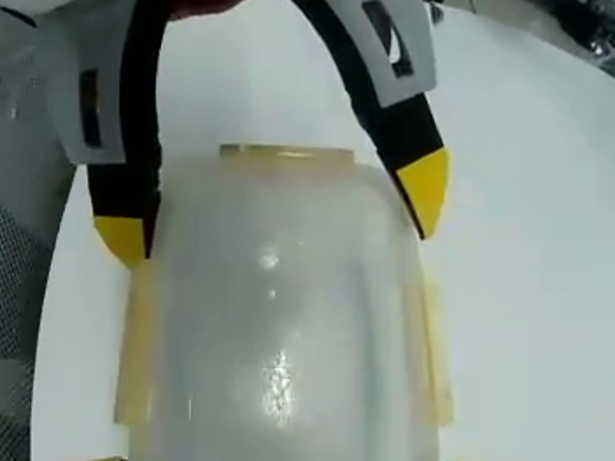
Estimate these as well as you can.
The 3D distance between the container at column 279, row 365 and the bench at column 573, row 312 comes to 23 cm.
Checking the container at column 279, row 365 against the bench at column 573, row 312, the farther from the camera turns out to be the bench.
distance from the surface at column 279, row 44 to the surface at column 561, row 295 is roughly 35 cm
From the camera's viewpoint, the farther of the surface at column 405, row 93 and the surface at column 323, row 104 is the surface at column 323, row 104.
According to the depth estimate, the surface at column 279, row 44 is 35 cm from the camera.
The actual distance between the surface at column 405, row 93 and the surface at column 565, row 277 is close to 23 cm.
